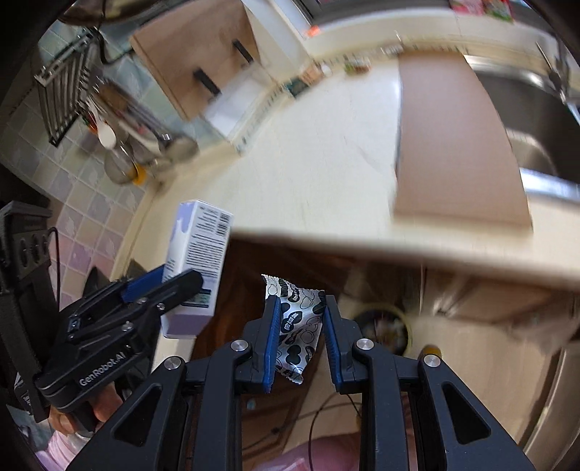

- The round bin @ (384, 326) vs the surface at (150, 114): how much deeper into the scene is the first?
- approx. 14.4 in
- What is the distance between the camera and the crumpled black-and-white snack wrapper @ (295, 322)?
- approx. 4.7 in
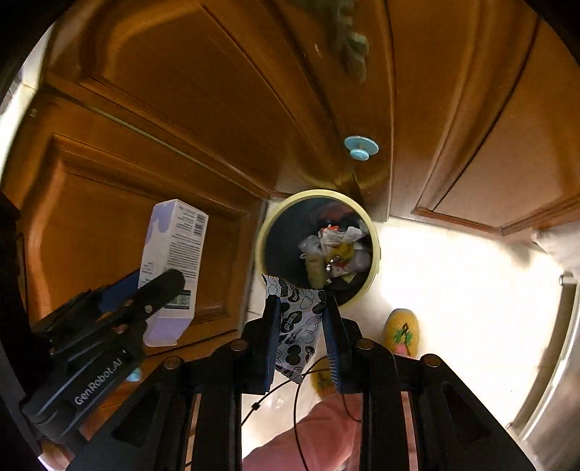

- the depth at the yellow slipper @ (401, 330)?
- approx. 19.6 in
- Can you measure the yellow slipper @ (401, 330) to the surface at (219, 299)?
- approx. 19.2 in
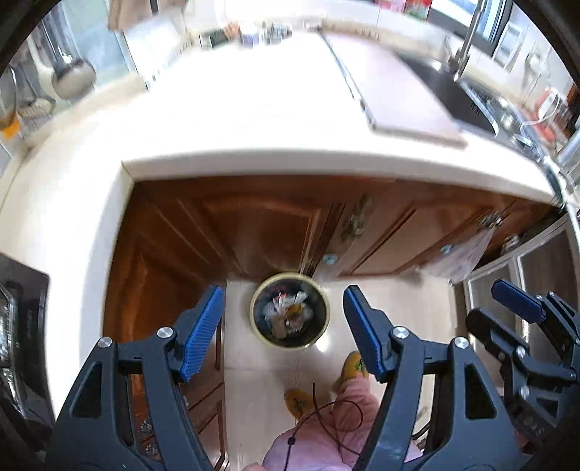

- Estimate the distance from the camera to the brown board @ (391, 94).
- approx. 11.3 in
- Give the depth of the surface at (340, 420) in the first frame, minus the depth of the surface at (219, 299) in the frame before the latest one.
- 7.8 in
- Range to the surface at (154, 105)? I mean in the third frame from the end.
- approx. 15.5 in
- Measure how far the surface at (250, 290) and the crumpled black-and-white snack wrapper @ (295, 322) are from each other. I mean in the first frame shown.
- approx. 17.1 in
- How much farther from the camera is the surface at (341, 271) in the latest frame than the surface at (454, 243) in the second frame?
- 10.6 in
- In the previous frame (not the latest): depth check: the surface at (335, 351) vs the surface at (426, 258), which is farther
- the surface at (426, 258)
